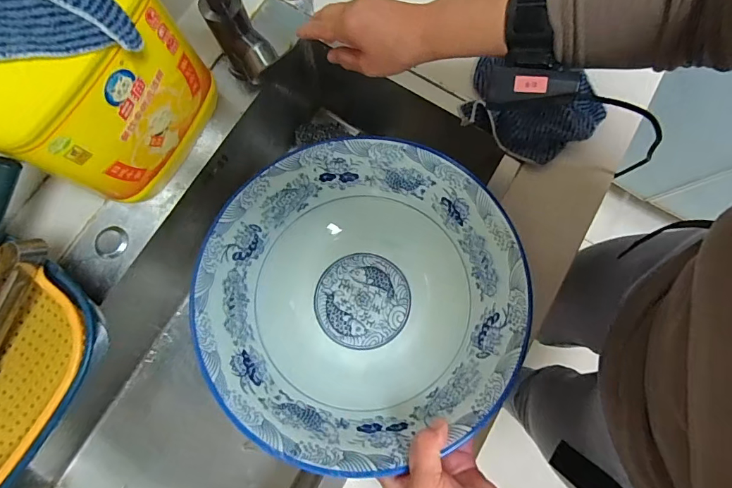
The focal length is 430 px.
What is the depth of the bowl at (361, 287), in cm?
43.4
